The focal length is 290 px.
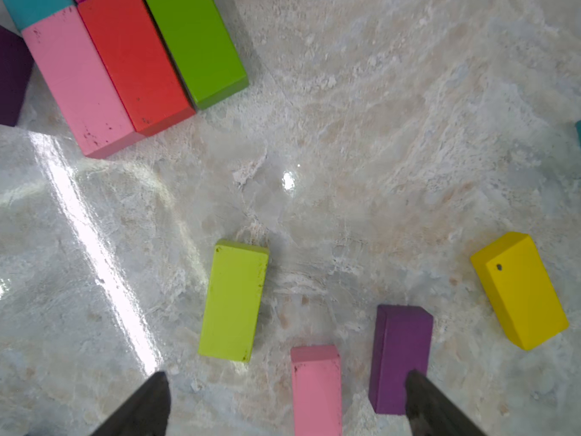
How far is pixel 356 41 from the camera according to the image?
0.534ft

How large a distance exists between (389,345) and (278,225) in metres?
0.093

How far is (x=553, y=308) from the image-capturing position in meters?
0.171

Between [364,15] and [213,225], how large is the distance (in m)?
0.140

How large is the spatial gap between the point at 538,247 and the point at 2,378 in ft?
1.108

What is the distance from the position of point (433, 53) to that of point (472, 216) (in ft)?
0.308

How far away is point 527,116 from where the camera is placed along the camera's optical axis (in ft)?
0.570

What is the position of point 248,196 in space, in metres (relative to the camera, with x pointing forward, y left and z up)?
(0.167, 0.025, 0.012)

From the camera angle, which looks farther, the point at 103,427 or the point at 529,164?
the point at 529,164

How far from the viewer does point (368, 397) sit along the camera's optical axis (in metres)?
0.186

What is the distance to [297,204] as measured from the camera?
0.556 feet

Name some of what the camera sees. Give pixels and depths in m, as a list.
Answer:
- lime brick [234,299]: 0.157 m
- purple brick [400,357]: 0.169 m
- yellow brick [520,291]: 0.169 m
- pink brick [316,404]: 0.167 m

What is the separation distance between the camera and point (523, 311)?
0.559ft

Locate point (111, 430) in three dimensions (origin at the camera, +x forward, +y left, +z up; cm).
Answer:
(6.9, 4.3, -4.8)

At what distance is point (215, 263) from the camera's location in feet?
0.507

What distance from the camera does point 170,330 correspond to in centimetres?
17.2

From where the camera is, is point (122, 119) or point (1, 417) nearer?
point (122, 119)

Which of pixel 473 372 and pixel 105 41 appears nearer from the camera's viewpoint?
pixel 105 41
